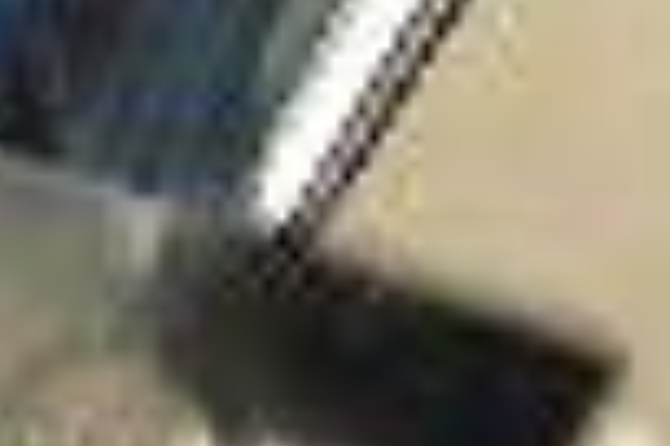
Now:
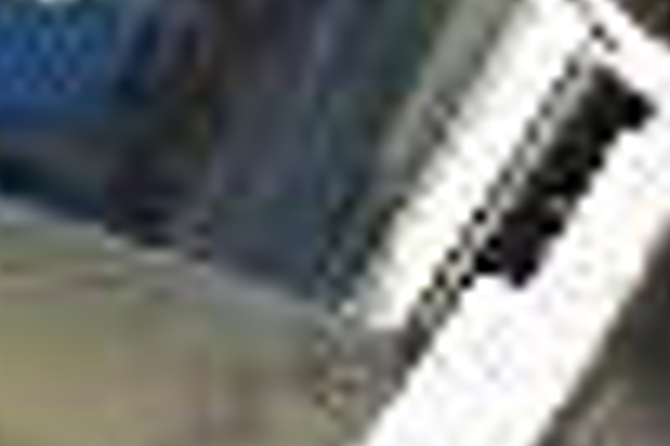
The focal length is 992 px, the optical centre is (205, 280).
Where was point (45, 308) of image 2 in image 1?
out of view
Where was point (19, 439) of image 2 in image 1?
out of view
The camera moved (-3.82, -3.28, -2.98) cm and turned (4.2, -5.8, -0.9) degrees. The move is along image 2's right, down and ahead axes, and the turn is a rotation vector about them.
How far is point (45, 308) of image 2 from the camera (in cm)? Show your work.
Same point in image 1: out of view, so can't triangulate
Depth ≈ 166.2 cm
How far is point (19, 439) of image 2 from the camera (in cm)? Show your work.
Same point in image 1: out of view, so can't triangulate
Depth ≈ 163.8 cm
